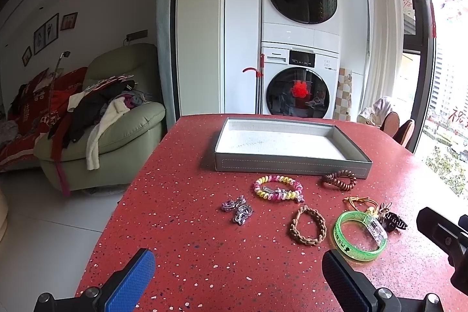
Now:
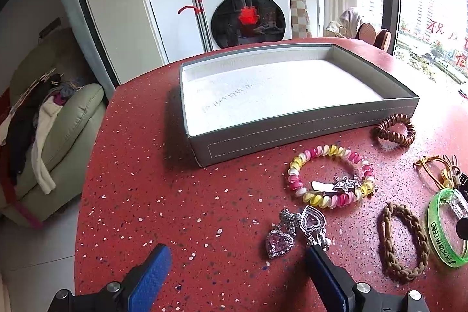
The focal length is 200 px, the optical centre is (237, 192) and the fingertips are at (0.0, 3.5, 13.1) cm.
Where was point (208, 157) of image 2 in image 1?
[221, 166]
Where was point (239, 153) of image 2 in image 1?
[237, 169]
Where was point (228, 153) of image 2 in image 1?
[232, 168]
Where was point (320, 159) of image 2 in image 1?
[278, 182]
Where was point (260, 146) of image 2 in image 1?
[249, 169]
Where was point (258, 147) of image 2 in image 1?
[248, 169]
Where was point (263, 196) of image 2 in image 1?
[239, 188]
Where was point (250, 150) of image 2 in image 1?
[243, 169]
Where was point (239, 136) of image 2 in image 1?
[240, 159]
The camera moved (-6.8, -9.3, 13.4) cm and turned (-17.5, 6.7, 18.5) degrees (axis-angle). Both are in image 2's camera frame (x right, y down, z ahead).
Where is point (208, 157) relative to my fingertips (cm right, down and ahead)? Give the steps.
Same point in image 1: (221, 166)
Lens distortion: small
Corrected for the turn = (221, 166) rotated by (17.5, -6.7, -18.5) degrees = (176, 111)
Parallax in y = 111 - 157 = -46 px
Pixels from centre = 111 - 192 = -81 px
Depth = (focal length · move down - pixels from centre · move ahead) / parallax = (200 · (-9.3) - (-81) · 13.4) / (-46) = (-1860 - (-1085.4)) / (-46) = -774.6 / (-46) = 16.8 cm
Right of the camera = (x - centre x) · depth / focal length = (208 - 237) · 16.8 / 200 = -2.4 cm
Down from the camera = (y - centre y) · depth / focal length = (157 - 192) · 16.8 / 200 = -2.9 cm
From the fingertips = (right, down, depth) - fingertips = (-2.4, -2.9, 16.8) - (0.0, 3.5, 13.1) = (-2.4, -6.4, 3.7) cm
Would the fingertips close on that exact spot? no
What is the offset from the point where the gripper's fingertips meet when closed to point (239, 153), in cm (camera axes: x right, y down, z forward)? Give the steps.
Same point in image 1: (237, 169)
Lens distortion: small
Corrected for the turn = (237, 169) rotated by (17.5, -6.7, -18.5) degrees = (194, 109)
Parallax in x = 194 - 239 = -45 px
Pixels from centre = 194 - 237 = -43 px
Depth = (focal length · move right - pixels from centre · move ahead) / parallax = (200 · (-6.8) - (-43) · 13.4) / (-45) = (-1360 - (-576.2)) / (-45) = -783.8 / (-45) = 17.4 cm
Right of the camera = (x - centre x) · depth / focal length = (239 - 237) · 17.4 / 200 = 0.2 cm
Down from the camera = (y - centre y) · depth / focal length = (153 - 192) · 17.4 / 200 = -3.4 cm
From the fingertips = (right, down, depth) - fingertips = (0.2, -3.4, 17.4) - (0.0, 3.5, 13.1) = (0.2, -6.9, 4.3) cm
Would the fingertips close on that exact spot? no
